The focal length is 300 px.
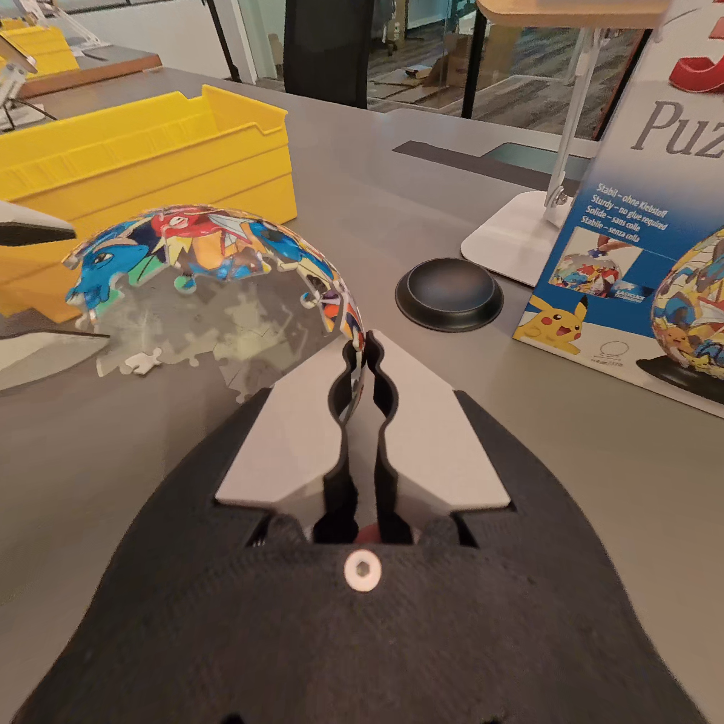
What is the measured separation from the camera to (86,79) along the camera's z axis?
1078 millimetres

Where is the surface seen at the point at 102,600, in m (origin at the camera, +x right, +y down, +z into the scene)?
(-0.042, 0.039, 0.049)

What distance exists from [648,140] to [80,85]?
67.47 inches

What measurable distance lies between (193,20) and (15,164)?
499.5 centimetres

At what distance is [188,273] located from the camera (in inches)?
3.62

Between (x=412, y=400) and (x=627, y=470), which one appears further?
(x=627, y=470)

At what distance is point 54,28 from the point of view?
100.8 cm

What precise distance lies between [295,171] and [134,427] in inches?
16.56

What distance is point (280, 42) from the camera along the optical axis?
3923mm

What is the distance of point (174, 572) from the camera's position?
52mm

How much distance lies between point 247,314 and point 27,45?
5.557 feet

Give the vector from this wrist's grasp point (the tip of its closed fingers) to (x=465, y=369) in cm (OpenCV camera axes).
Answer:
(7.4, 2.0, 6.6)

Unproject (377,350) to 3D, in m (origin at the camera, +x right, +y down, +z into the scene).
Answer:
(0.006, -0.005, 0.119)

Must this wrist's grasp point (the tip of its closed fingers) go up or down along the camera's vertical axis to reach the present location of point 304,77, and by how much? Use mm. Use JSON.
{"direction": "up", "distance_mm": 963}

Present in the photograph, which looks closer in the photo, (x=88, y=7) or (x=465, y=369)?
(x=465, y=369)

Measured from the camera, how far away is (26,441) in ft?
0.688

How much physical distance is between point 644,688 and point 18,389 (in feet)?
1.203

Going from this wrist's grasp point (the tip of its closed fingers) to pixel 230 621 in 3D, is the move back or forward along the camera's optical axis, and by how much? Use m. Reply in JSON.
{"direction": "back", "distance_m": 0.109}

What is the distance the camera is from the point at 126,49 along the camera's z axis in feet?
4.279

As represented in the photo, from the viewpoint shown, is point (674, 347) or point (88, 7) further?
point (88, 7)

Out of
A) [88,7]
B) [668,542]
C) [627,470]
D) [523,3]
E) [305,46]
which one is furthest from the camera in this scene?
[88,7]

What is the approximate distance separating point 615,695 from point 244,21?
18.271ft

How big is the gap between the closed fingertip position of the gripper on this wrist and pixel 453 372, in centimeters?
9.4

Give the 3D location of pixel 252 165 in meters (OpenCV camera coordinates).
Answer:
(-0.108, -0.194, 0.299)

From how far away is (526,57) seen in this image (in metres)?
3.546

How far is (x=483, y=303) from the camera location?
0.240 meters

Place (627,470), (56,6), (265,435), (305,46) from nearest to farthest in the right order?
(265,435) < (627,470) < (305,46) < (56,6)
